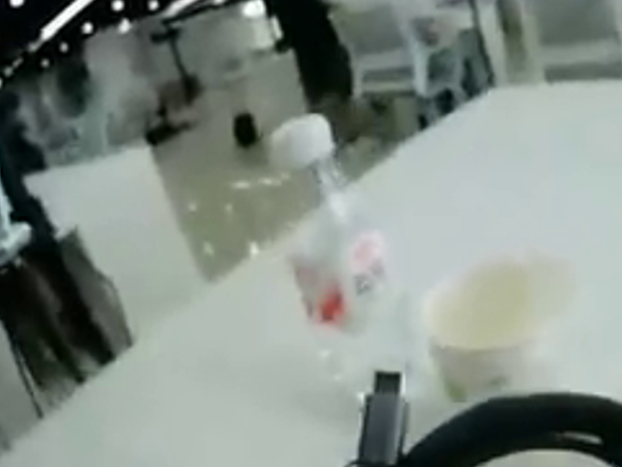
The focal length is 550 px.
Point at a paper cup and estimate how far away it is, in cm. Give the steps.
Location: (486, 318)
Edges: (426, 340), (556, 318)
Apparent span = √((556 − 426)² + (340 − 318)²) = 132 px
Physical span ≈ 6.3 cm
Depth = focal length × physical span / apparent span = 550 × 6.3 / 132 = 26.2 cm
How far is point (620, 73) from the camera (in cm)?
214.6
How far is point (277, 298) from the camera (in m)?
0.508
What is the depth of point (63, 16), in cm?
408.3
